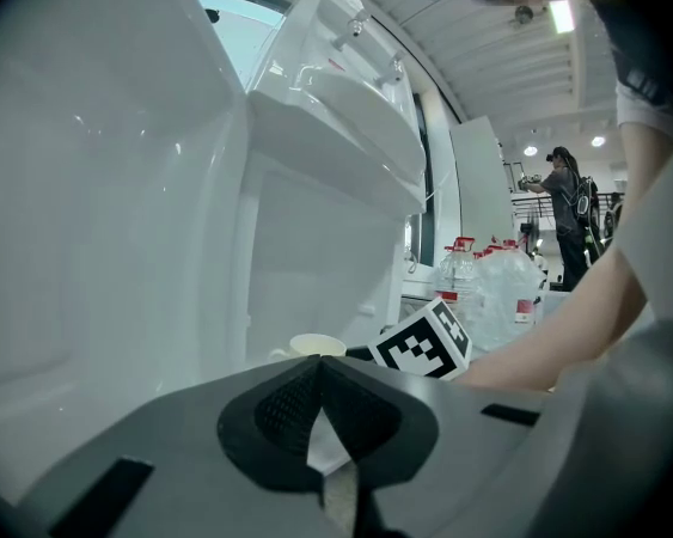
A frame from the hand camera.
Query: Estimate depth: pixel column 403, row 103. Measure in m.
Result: Approximately 0.287 m.
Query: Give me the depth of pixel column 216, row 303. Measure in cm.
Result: 10.3 cm, roughly.
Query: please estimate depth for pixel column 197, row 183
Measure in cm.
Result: About 7.7 cm.
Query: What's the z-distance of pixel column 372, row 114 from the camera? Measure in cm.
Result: 13.8 cm from the camera.
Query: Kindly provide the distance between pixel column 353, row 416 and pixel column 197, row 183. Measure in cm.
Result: ~14.7 cm
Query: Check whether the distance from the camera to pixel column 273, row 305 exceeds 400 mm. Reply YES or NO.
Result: NO.
